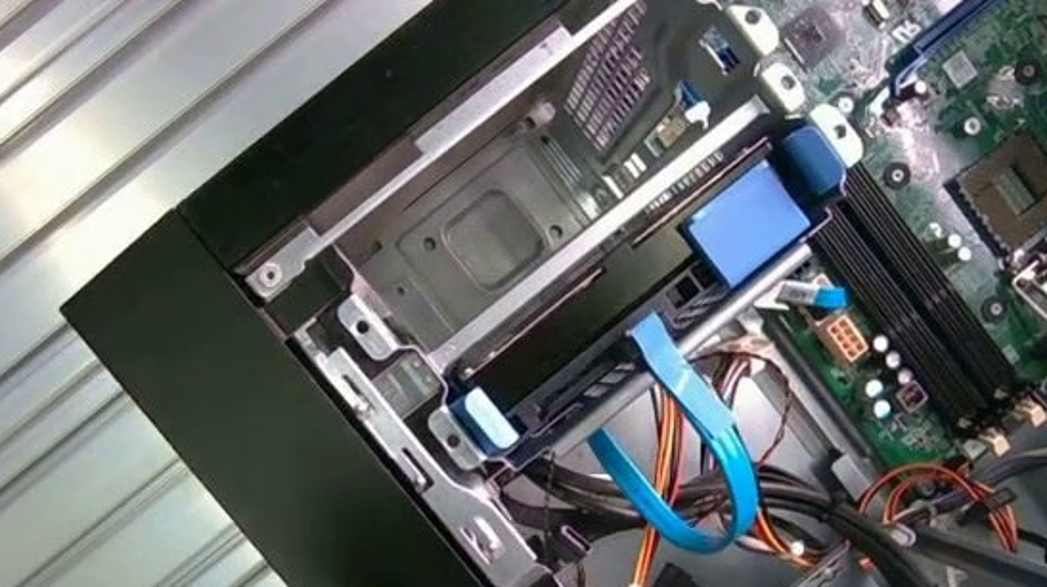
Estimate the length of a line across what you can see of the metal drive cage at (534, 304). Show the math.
Physical size ~ 13.7 cm
Edges: (373, 437), (799, 88)
Size in the image = sqrt((799 - 373)**2 + (437 - 88)**2) = 551 px
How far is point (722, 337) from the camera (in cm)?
34.8
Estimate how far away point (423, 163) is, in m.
0.177
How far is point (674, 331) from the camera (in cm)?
19.6
